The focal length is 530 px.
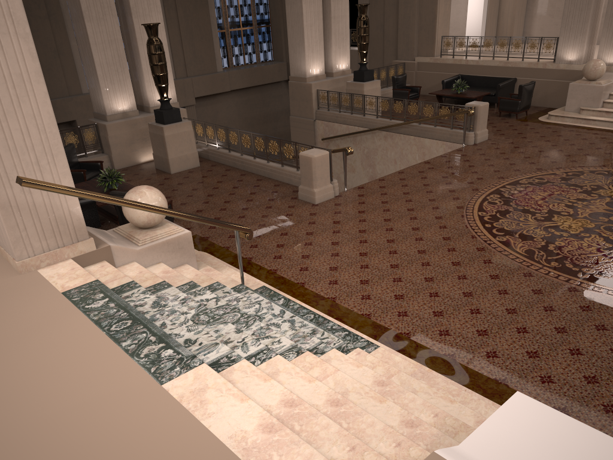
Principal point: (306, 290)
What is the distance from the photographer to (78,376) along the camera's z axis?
3.55 metres

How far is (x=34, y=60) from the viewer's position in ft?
14.7

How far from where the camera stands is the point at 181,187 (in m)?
10.2

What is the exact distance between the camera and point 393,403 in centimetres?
370

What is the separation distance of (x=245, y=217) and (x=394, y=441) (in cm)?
597

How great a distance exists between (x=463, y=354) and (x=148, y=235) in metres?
3.62

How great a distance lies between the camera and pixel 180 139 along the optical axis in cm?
1090

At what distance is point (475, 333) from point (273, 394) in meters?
2.72

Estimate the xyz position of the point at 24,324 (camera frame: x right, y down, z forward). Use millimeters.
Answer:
(-2232, 267, 4180)

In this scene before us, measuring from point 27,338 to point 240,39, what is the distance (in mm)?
19847

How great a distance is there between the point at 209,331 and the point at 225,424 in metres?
1.46

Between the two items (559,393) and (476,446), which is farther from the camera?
(559,393)

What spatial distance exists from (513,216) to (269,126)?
16.7m

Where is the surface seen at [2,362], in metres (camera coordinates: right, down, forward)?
(-2.16, 0.51, 3.75)

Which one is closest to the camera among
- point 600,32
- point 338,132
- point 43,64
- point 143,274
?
point 143,274

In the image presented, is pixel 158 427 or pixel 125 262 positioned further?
pixel 125 262

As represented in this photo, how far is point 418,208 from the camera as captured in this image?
8.48 meters

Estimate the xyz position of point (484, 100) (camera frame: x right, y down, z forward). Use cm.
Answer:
(501, -533, 1483)

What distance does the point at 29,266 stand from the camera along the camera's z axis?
5000 mm

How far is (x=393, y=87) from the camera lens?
15.7 m

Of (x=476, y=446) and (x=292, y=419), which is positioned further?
(x=292, y=419)

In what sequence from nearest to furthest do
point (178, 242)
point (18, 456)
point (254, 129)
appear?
point (18, 456) → point (178, 242) → point (254, 129)

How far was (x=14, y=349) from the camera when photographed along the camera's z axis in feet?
12.7
